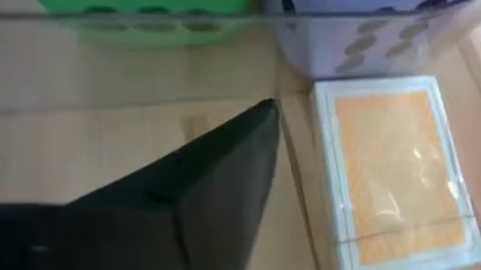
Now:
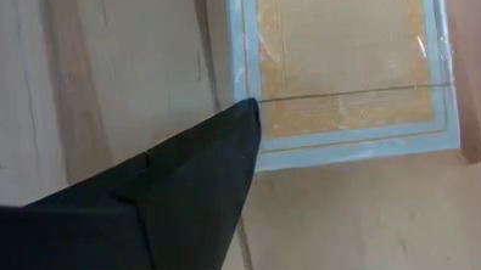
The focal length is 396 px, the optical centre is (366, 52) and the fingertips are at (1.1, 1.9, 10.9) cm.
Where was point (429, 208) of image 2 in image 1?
out of view
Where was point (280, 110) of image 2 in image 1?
[367, 244]
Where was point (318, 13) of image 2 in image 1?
[384, 174]
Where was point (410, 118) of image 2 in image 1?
[450, 243]
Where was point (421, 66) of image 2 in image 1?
[452, 203]
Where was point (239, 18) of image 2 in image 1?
[337, 186]
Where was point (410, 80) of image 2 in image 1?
[447, 214]
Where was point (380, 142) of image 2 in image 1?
[433, 263]
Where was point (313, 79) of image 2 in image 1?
[385, 220]
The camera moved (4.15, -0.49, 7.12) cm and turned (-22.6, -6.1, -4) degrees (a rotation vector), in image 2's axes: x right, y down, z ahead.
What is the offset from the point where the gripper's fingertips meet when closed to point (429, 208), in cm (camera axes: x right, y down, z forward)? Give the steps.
Same point in image 1: out of view, so can't triangulate
Depth: about 14.5 cm
Right of the camera = (x - centre x) * depth / focal length = (429 - 366) * 14.5 / 396 = 2.3 cm
Down from the camera = (y - centre y) * depth / focal length = (208 - 52) * 14.5 / 396 = 5.7 cm
Offset = (right, down, depth) - fingertips = (2.3, 5.7, 14.5) - (1.1, 1.9, 10.9) = (1.2, 3.8, 3.6) cm
Between the fingers? no
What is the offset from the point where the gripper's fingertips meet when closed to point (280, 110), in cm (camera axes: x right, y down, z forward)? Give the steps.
Same point in image 1: (367, 244)
Lens distortion: small
Without the rotation = (367, 244) rotated by (22.6, 6.1, 4) degrees = (401, 76)
Parallax in x = 401 - 280 = 121 px
Pixels from centre = 401 - 366 = 35 px
Depth = (focal length * move right - pixels from centre * move ahead) / parallax = (396 * 4.15 - 35 * 7.12) / 121 = (1643.4 - 249.2) / 121 = 1394.2 / 121 = 11.5 cm
Right of the camera = (x - centre x) * depth / focal length = (280 - 366) * 11.5 / 396 = -2.5 cm
Down from the camera = (y - centre y) * depth / focal length = (110 - 52) * 11.5 / 396 = 1.7 cm
Offset = (right, down, depth) - fingertips = (-2.5, 1.7, 11.5) - (1.1, 1.9, 10.9) = (-3.6, -0.2, 0.6) cm
Between the fingers? maybe
